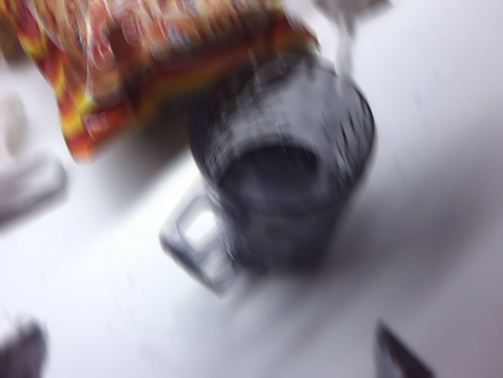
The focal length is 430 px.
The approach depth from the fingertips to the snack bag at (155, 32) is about 7.4 inches.
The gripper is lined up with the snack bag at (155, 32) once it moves 1.8 inches to the left and 1.1 inches up.
